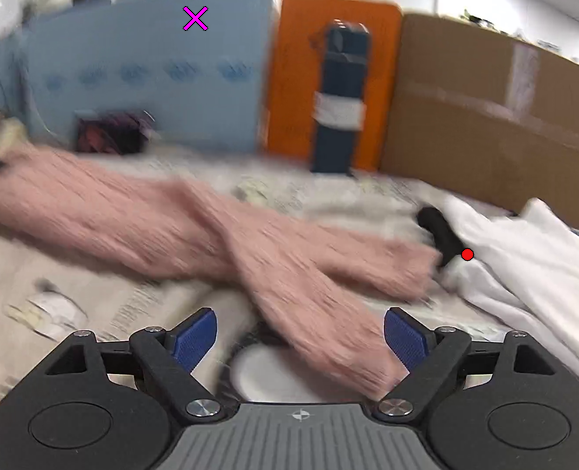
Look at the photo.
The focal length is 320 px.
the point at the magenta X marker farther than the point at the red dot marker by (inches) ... 6.4
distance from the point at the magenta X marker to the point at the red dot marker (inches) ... 19.3
